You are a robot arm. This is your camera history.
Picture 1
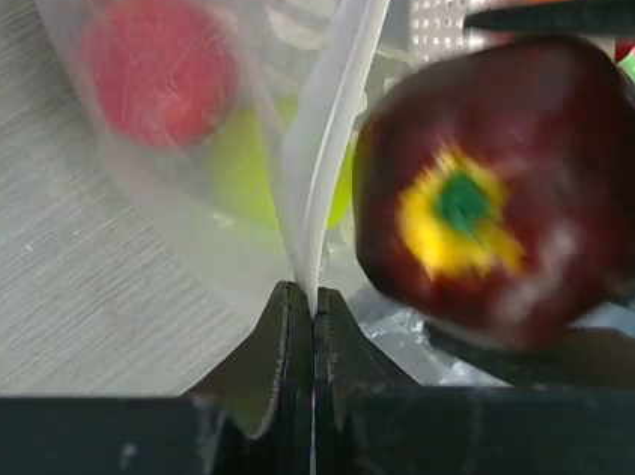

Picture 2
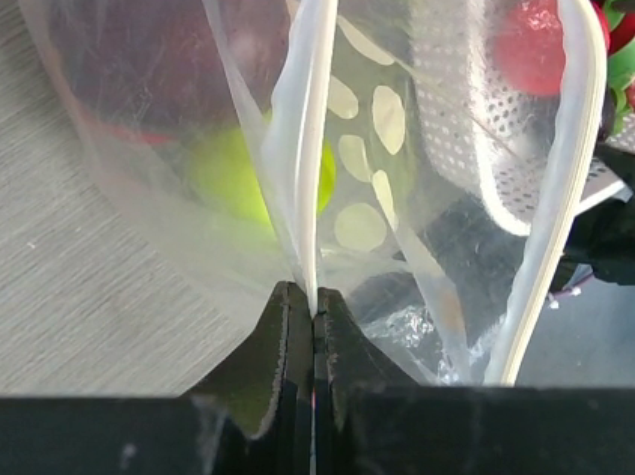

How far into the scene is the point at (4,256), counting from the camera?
Approximately 31.1 cm
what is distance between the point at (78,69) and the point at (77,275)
Approximately 11.4 cm
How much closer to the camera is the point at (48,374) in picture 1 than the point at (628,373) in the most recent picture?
43.8 cm
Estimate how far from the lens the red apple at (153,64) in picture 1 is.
Approximately 30.5 cm
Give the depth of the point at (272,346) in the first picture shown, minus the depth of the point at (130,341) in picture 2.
-26.6 cm
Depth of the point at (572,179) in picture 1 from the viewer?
Approximately 11.5 cm
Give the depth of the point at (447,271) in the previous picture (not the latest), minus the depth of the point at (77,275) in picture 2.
-21.4 cm
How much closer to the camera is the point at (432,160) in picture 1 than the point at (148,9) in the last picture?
18.5 cm
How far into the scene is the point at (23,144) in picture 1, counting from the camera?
Approximately 30.0 cm
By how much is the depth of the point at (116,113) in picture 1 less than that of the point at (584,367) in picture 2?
39.4 cm
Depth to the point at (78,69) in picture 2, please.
Approximately 30.3 cm
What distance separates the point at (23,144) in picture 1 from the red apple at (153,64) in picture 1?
Approximately 7.8 cm
